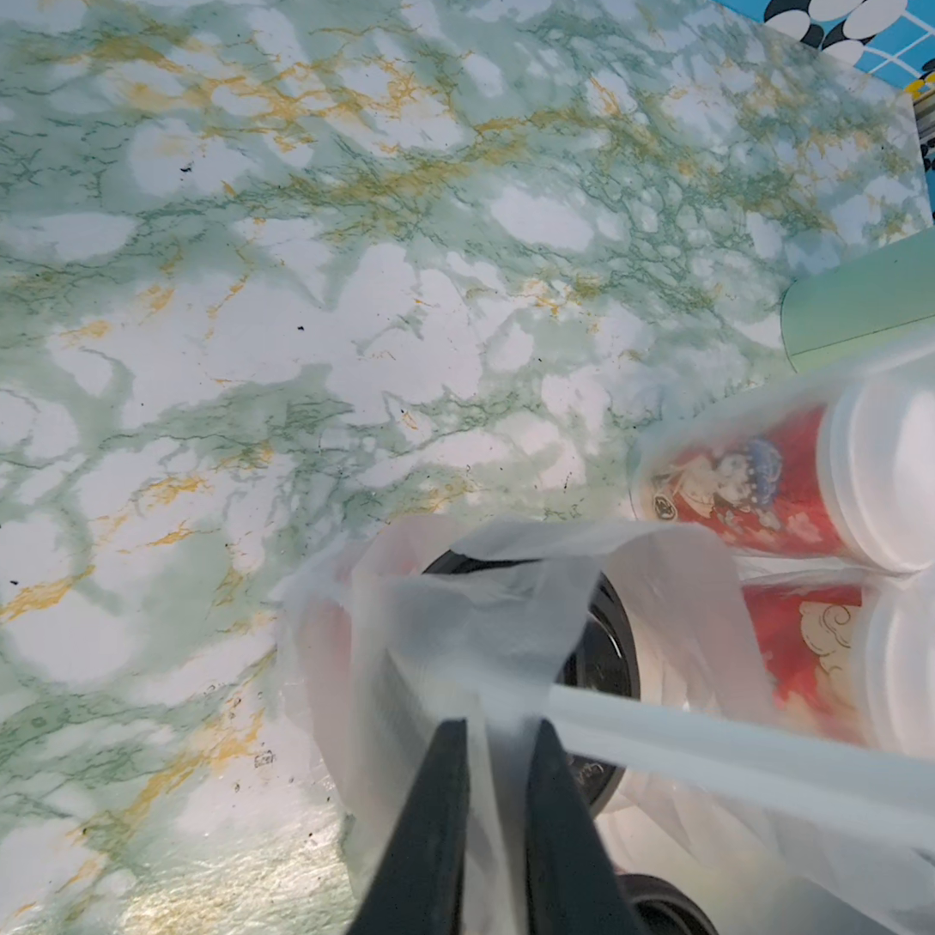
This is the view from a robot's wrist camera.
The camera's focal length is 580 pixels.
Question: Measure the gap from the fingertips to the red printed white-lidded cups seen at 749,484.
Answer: ~28.1 cm

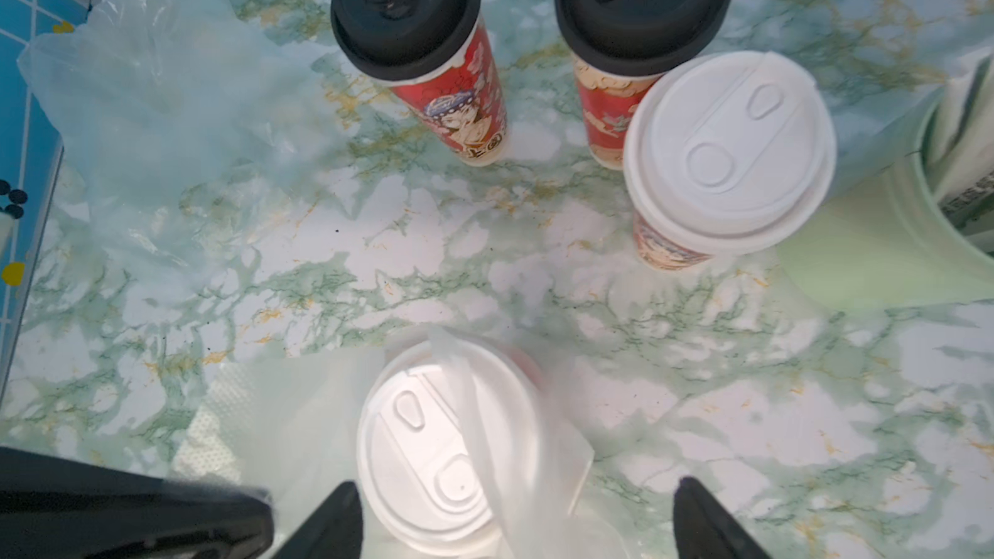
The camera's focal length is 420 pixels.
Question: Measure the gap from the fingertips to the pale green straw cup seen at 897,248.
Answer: ~24.7 cm

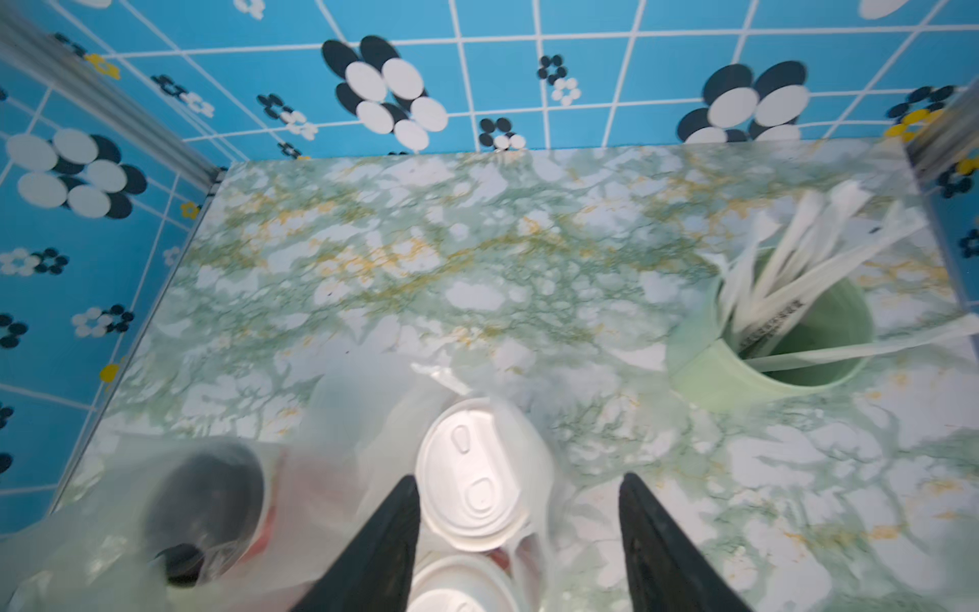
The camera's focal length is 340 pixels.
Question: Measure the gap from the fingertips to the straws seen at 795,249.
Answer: ~28.0 cm

